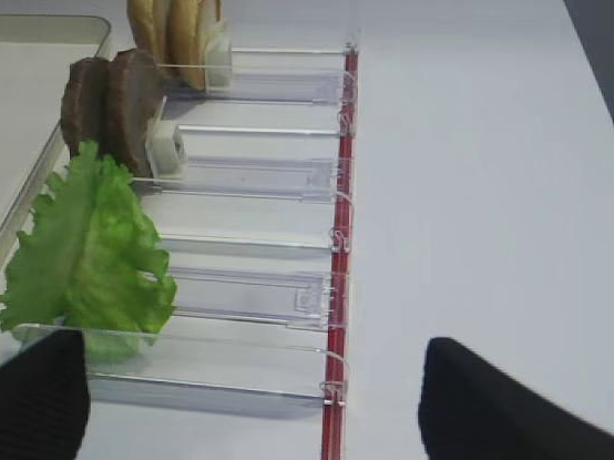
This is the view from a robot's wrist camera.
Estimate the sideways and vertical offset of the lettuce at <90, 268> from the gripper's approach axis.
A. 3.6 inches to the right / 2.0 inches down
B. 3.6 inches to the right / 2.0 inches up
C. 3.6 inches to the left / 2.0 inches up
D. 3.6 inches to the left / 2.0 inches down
D

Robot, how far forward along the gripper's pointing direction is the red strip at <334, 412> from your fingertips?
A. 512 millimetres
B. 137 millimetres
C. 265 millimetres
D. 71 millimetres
B

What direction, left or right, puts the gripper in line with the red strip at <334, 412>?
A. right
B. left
A

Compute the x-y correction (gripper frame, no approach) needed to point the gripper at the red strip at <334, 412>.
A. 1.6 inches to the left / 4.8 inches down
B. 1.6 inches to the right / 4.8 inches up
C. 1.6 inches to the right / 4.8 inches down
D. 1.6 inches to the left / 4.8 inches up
C

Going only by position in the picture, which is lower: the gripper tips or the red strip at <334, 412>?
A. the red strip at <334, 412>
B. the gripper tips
A

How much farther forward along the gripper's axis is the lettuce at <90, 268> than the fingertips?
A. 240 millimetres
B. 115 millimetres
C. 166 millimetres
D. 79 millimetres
C

